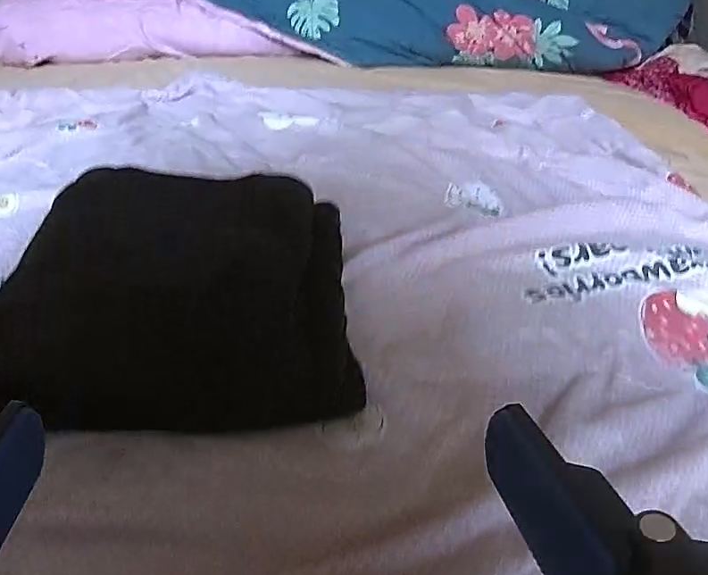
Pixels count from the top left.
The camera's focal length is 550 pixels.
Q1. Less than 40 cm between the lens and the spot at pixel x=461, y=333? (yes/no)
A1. yes

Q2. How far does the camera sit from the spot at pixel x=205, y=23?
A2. roughly 107.9 cm

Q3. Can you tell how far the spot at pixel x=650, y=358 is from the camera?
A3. roughly 31.6 cm

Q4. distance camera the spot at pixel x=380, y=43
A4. roughly 101.9 cm

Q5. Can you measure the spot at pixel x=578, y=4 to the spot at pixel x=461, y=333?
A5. roughly 109.3 cm

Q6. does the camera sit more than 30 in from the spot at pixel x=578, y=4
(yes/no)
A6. yes

